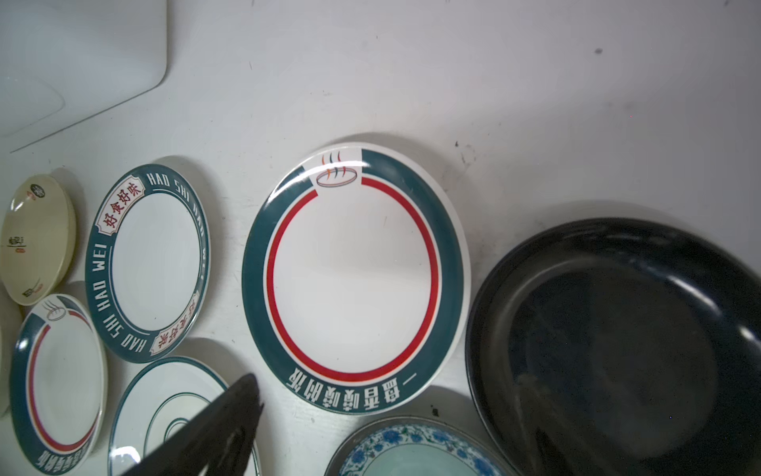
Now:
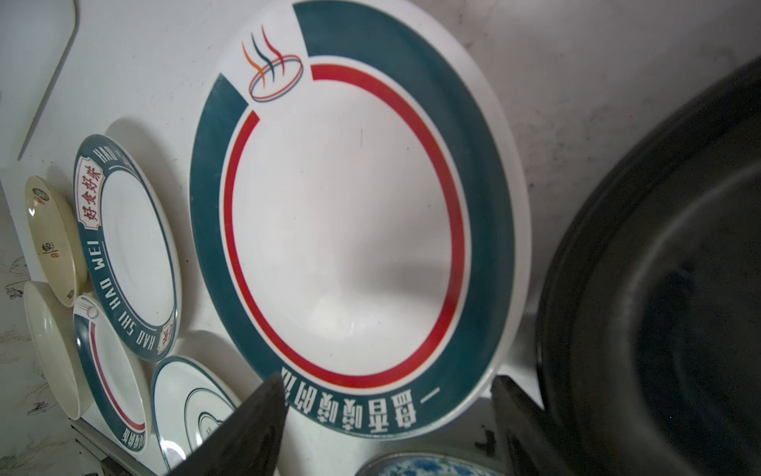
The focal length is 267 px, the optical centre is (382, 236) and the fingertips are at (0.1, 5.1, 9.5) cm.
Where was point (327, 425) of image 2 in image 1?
[330, 409]
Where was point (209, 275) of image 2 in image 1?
[246, 293]
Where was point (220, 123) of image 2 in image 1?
[289, 191]
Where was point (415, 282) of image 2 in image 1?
[405, 309]
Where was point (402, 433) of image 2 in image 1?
[387, 407]
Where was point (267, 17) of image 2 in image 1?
[343, 148]
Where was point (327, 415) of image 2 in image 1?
[331, 402]
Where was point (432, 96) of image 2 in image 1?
[428, 211]
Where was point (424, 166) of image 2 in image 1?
[420, 243]
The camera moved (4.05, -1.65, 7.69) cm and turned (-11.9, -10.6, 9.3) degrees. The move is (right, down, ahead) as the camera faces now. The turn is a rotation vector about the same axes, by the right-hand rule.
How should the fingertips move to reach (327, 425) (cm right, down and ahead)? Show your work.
Same point in image 1: (330, 409)
Lens distortion: small
Corrected for the turn = (330, 409) rotated by (11.9, 10.6, -9.3) degrees = (404, 339)
Disparity in y = 339 − 425 = -86 px
Pixels from centre = 339 − 236 = 103 px
Depth = (focal length × move down − pixels from centre × move ahead) / disparity = (267 × (-1.65) − 103 × 7.69) / (-86) = (-440.55 − 792.07) / (-86) = -1232.62 / (-86) = 14.3 cm
Right of the camera ≈ -3.0 cm
Down from the camera ≈ 9.4 cm
From the fingertips = (right, down, depth) − fingertips = (-3.0, 9.4, 14.3) − (0.1, 5.1, 9.5) = (-3.1, 4.3, 4.8) cm
Between the fingers? no
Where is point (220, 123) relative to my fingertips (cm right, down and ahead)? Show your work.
Same point in image 1: (289, 191)
Lens distortion: small
Corrected for the turn = (289, 191) rotated by (11.9, 10.6, -9.3) degrees = (328, 147)
Disparity in x = 328 − 220 = 108 px
Pixels from centre = 328 − 382 = -54 px
Depth = (focal length × move right − pixels from centre × move ahead) / disparity = (267 × 4.05 − (-54) × 7.69) / 108 = (1081.35 − (-415.26)) / 108 = 1496.61 / 108 = 13.9 cm
Right of the camera ≈ -8.5 cm
Down from the camera ≈ -5.5 cm
From the fingertips = (right, down, depth) − fingertips = (-8.5, -5.5, 13.9) − (0.1, 5.1, 9.5) = (-8.6, -10.6, 4.4) cm
Between the fingers? no
